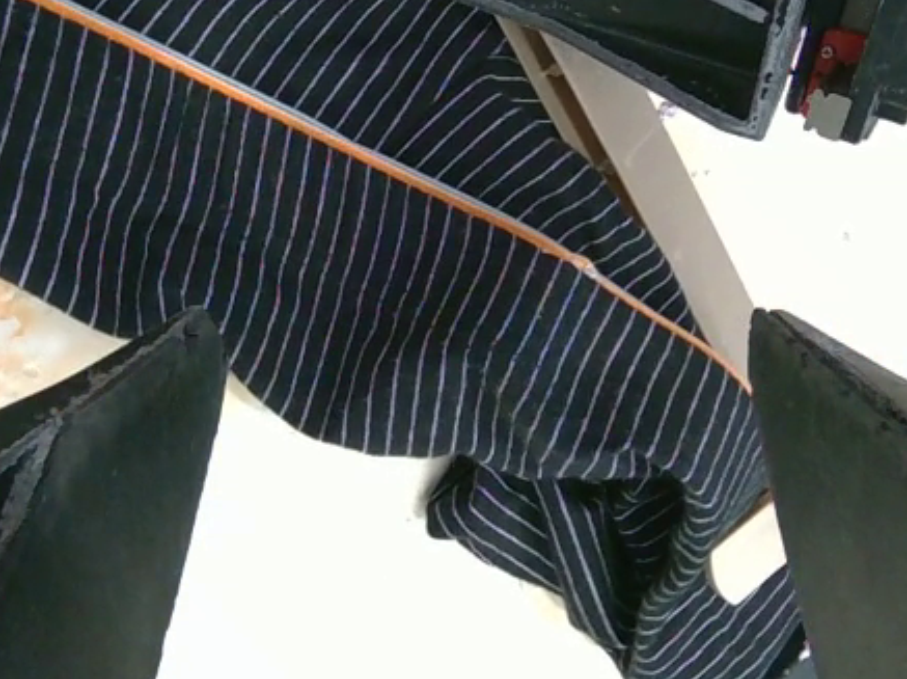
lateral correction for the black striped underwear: left
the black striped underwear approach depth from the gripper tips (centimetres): 5.2
